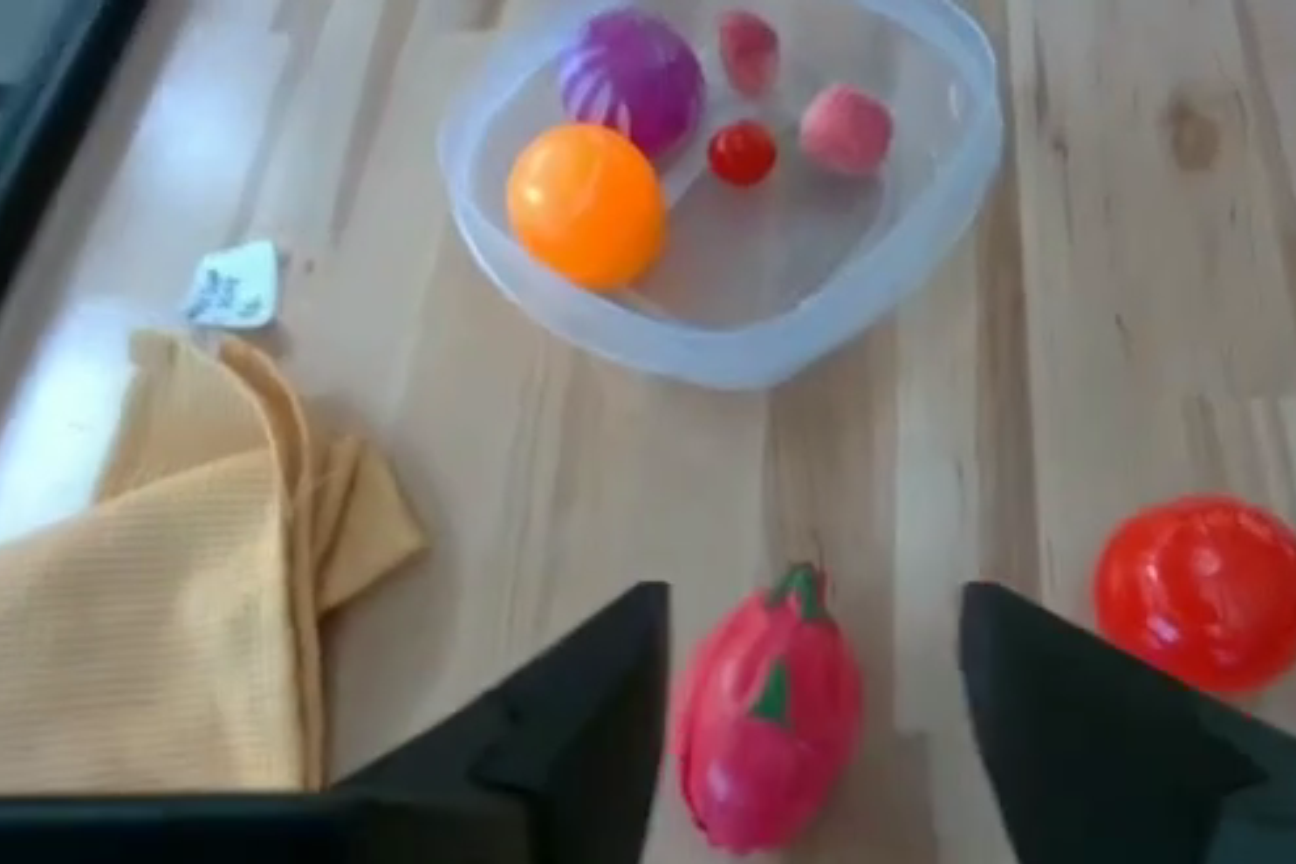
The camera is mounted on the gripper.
The horizontal direction the shiny red tomato located at (739,147) must move in the image to reach the glossy red tomato located at (1210,590) is right.
With respect to the purple white-striped ball located at (629,77), the glossy red tomato located at (1210,590) is positioned to the right in the frame.
In distance from the camera, the shiny red tomato located at (739,147) compared with the red fruit located at (768,692) is farther.
The side of the image the orange ball located at (582,192) must move toward to reach the glossy red tomato located at (1210,590) is the right.
In the photo, the red fruit located at (768,692) appears, relative to the glossy red tomato located at (1210,590), more to the left.
Along the image's vertical axis, the glossy red tomato located at (1210,590) is displaced from the orange ball located at (582,192) in this direction: down.
